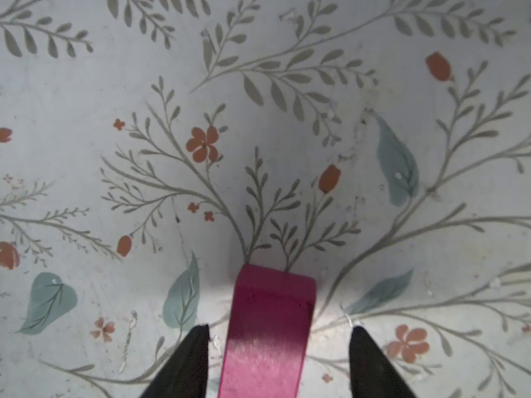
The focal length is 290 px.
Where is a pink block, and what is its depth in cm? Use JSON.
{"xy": [275, 297], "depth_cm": 9.7}
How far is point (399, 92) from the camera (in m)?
0.098
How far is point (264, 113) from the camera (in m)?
0.103
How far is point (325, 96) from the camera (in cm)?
10.0
